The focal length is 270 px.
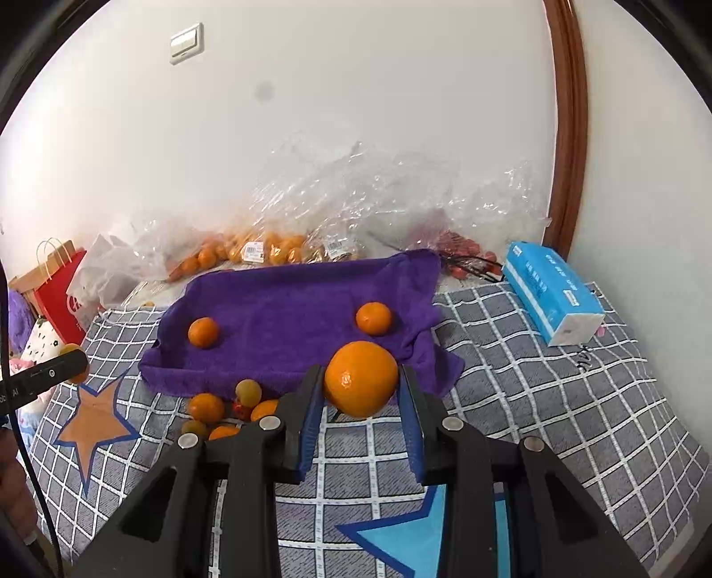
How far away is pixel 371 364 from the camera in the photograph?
105 millimetres

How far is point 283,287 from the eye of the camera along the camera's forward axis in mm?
401

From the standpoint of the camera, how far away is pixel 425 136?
44.2 cm

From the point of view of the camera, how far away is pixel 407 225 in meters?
0.398

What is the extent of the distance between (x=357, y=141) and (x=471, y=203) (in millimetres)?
244

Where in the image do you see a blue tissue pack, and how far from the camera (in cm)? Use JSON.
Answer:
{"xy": [552, 297], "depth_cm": 26.5}

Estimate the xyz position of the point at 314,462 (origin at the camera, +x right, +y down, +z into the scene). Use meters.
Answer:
(-0.039, 0.135, 0.201)

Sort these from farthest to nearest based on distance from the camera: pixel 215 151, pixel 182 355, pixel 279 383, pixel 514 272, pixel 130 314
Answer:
pixel 215 151 > pixel 130 314 > pixel 514 272 > pixel 182 355 > pixel 279 383

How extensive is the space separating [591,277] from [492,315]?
0.333 metres

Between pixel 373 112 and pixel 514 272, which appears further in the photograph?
pixel 373 112

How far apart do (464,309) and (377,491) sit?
0.252 meters

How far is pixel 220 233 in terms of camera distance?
1.753 ft

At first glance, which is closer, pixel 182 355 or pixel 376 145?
pixel 182 355

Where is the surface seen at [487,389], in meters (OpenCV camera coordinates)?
(0.121, 0.084, 0.234)

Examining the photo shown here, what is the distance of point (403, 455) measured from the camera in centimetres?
20.3

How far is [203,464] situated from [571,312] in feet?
1.089

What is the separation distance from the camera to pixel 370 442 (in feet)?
0.703

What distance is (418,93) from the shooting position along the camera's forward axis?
0.391 m
